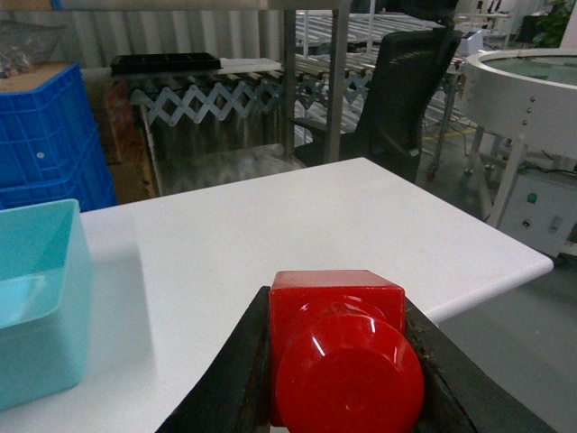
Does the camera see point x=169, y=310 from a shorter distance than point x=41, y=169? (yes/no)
Yes.
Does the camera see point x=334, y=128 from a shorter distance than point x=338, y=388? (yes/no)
No.
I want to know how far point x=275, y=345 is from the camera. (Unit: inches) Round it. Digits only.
3
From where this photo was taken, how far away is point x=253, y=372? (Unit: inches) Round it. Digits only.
3
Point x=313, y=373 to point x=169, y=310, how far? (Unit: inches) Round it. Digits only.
17
